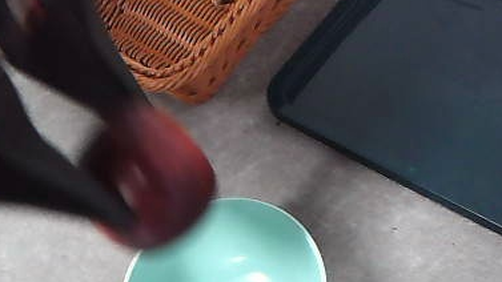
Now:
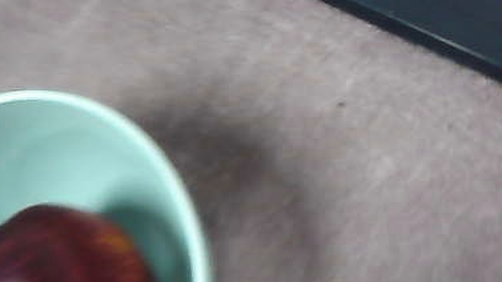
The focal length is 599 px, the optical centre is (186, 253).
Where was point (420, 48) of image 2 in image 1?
[439, 205]
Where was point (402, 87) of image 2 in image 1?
[428, 222]
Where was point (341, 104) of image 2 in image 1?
[394, 228]
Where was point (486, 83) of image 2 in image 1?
[474, 224]
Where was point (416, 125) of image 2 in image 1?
[434, 241]
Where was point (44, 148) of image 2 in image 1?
[235, 230]
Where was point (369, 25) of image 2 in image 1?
[411, 191]
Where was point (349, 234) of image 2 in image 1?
out of view
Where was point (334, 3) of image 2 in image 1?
[392, 177]
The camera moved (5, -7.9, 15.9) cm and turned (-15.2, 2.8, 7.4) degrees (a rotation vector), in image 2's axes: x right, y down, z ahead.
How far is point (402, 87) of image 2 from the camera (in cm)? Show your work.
Match in image 1: (428, 222)
Lens distortion: small
With the camera's turn undone = (428, 222) rotated by (15.2, -2.8, -7.4) degrees = (391, 28)
Parallax in y = 28 - 87 = -59 px
Pixels from centre = 28 - 253 = -225 px
Depth = (focal length · move down - pixels from centre · move ahead) / parallax = (599 · (-7.9) - (-225) · 15.9) / (-59) = (-4732.1 - (-3577.5)) / (-59) = -1154.6 / (-59) = 19.6 cm
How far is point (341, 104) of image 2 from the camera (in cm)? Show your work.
Match in image 1: (394, 228)
Lens distortion: small
With the camera's turn undone = (394, 228) rotated by (15.2, -2.8, -7.4) degrees = (356, 39)
Parallax in y = 39 - 104 = -65 px
Pixels from centre = 39 - 253 = -214 px
Depth = (focal length · move down - pixels from centre · move ahead) / parallax = (599 · (-7.9) - (-214) · 15.9) / (-65) = (-4732.1 - (-3402.6)) / (-65) = -1329.5 / (-65) = 20.5 cm
